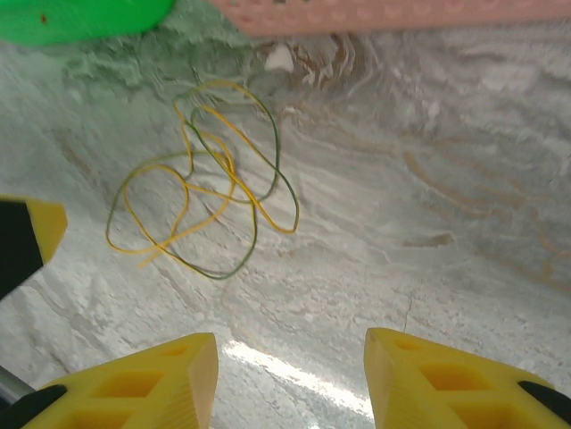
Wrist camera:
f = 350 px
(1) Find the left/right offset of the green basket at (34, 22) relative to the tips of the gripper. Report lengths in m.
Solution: left by 0.179 meters
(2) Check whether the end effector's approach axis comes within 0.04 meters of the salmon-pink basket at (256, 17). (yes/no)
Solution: no
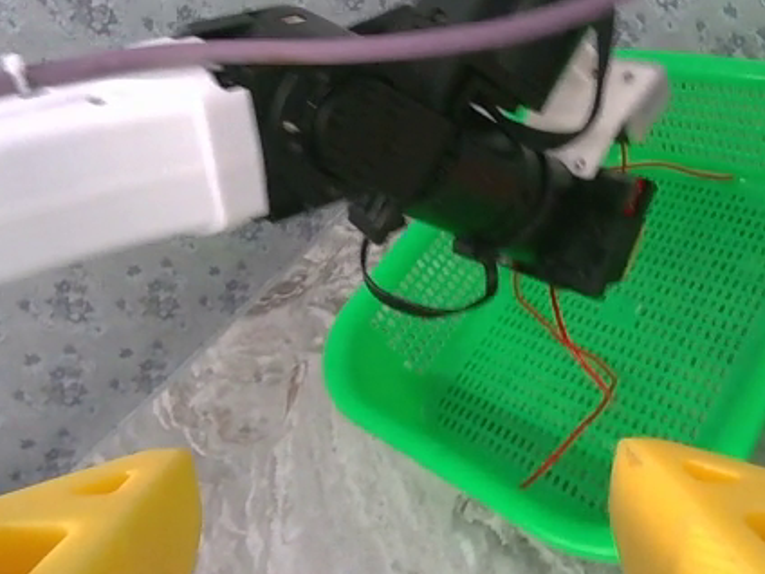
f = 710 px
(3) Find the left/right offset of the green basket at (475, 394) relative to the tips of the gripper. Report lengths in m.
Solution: right by 0.059 meters
